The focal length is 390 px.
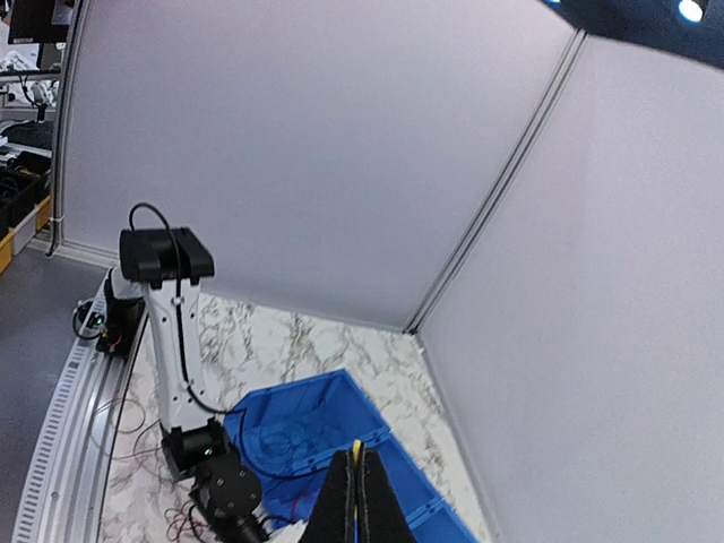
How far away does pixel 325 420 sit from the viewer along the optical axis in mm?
731

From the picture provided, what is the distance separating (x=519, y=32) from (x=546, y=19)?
8.8 cm

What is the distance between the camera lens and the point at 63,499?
392mm

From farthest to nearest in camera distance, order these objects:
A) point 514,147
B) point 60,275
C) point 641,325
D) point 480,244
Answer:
point 480,244 → point 514,147 → point 60,275 → point 641,325

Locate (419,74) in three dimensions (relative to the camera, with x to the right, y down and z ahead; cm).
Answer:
(14.3, -41.6, 75.8)

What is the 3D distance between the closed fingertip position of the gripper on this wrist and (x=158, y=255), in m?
0.370

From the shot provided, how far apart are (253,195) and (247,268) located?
0.202m

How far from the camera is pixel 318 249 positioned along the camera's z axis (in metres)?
0.965

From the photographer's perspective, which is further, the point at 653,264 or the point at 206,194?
the point at 206,194

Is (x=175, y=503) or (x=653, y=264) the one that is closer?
(x=175, y=503)

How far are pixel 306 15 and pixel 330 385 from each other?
71.9cm

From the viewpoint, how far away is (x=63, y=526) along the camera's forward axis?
0.360 metres

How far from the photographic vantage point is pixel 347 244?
0.973 m

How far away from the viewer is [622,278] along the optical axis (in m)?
0.573

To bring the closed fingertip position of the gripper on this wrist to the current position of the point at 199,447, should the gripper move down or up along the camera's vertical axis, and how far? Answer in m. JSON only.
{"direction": "down", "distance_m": 0.162}

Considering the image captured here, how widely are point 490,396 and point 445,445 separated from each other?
150 mm

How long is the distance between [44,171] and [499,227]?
3.879ft

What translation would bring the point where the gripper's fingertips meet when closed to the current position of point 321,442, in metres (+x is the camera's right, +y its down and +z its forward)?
(-0.059, 0.276, 0.591)

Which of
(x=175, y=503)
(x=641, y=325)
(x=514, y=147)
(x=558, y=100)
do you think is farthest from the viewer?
(x=514, y=147)

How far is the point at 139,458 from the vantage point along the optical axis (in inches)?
20.03

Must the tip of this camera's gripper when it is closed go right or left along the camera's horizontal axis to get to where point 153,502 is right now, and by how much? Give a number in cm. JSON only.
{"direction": "left", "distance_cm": 30.1}

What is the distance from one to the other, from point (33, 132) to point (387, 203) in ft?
4.605

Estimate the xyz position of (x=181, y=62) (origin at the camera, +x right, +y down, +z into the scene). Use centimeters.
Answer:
(-34.0, -40.9, 65.2)

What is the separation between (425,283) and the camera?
1.097 metres

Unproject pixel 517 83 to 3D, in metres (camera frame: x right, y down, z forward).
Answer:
(0.391, -0.439, 0.797)

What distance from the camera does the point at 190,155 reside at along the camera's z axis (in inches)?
30.22

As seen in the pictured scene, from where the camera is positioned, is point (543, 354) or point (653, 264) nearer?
point (653, 264)
